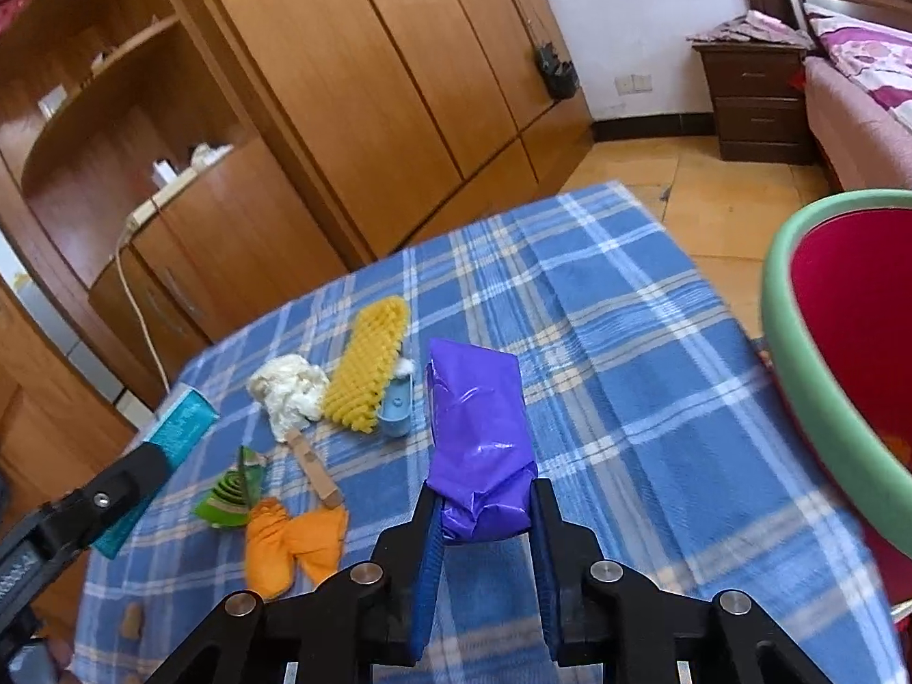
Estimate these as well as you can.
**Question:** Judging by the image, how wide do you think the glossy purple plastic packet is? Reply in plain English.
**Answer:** That'd be about 3 centimetres.

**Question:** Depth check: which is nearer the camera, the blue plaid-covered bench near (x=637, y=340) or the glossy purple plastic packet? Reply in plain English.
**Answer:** The glossy purple plastic packet, by the look of it.

